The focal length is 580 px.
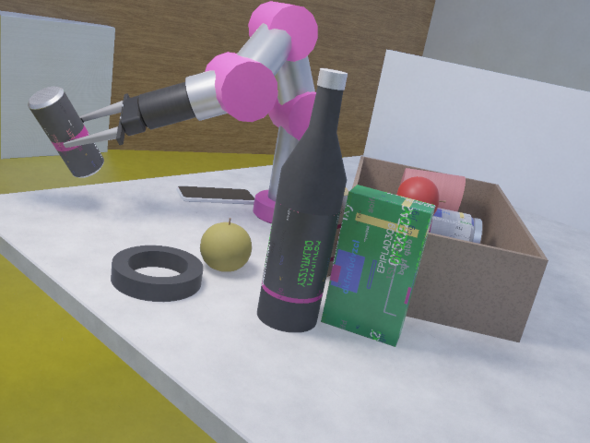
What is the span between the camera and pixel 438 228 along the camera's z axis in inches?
36.77

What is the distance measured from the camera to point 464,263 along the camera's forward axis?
743mm

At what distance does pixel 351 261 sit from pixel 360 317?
71mm

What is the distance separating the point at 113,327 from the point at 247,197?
51.6 centimetres

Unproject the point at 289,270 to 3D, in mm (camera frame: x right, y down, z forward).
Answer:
(-7, 56, 661)

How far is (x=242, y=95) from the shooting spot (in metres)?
0.799

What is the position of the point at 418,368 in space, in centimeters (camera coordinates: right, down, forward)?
(14.0, 16.8, 66.2)

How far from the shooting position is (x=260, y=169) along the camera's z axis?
1347 millimetres

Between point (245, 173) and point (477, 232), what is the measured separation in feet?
1.806

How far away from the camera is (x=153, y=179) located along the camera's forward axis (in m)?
1.139

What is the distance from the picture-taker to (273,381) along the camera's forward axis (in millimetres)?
592

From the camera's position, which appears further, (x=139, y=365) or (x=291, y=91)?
(x=291, y=91)

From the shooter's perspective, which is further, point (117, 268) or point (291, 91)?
point (291, 91)

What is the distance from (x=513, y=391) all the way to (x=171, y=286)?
0.413 meters

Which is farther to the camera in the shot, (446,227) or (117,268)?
(446,227)

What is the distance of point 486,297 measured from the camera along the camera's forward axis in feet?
2.468

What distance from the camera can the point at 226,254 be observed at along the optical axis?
77.3cm

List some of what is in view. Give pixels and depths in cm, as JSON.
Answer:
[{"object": "can", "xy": [65, 129], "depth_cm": 82.7}, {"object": "phone", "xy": [215, 195], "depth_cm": 108.9}, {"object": "box", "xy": [376, 263], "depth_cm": 67.7}]
